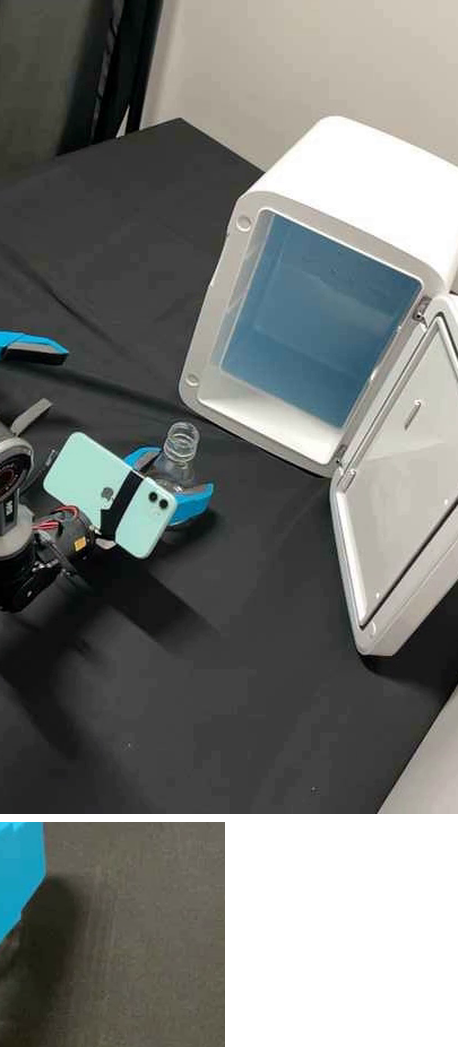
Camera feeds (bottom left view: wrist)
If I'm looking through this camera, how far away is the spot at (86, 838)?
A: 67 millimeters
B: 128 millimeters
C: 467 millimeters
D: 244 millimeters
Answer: D
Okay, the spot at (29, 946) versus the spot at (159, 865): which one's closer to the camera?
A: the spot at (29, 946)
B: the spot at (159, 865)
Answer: A
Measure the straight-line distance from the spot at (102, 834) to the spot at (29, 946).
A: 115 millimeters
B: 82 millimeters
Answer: B
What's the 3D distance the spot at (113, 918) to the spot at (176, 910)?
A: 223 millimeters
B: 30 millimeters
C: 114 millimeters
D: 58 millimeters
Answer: B
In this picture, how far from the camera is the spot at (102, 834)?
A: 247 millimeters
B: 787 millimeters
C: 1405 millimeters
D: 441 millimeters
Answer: A
